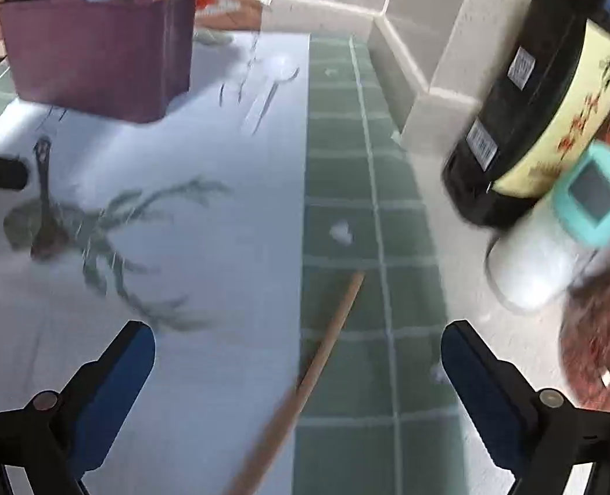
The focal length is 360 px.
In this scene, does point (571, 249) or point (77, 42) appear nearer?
point (571, 249)

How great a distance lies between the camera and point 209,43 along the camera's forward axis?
0.353m

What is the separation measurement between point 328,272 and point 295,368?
0.201 ft

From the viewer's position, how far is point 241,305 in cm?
18.7

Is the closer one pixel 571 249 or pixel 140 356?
pixel 140 356

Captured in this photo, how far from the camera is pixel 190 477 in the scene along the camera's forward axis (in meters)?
0.131

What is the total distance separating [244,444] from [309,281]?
0.096m

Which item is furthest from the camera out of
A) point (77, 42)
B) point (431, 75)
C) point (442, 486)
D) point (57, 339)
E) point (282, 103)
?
point (282, 103)

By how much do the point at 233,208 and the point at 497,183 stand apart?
0.594ft

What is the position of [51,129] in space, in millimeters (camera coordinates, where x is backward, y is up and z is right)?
(-235, 96, -215)

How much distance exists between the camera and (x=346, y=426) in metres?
0.155

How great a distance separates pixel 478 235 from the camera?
253 millimetres

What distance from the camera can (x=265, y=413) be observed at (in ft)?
0.511

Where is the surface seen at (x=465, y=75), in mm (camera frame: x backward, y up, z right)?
(-250, 140, 134)

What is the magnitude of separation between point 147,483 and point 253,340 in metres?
0.092

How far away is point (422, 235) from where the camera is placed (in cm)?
22.4

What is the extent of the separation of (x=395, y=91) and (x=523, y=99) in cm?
14.0

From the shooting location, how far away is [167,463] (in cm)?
13.3

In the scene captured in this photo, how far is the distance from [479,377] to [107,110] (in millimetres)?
300

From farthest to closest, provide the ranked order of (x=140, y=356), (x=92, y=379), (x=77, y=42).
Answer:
(x=77, y=42), (x=140, y=356), (x=92, y=379)

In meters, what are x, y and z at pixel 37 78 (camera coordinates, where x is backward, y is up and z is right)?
(-0.224, 0.145, -0.238)

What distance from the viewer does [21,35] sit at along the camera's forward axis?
188mm

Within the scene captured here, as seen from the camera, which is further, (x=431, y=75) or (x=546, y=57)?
(x=431, y=75)
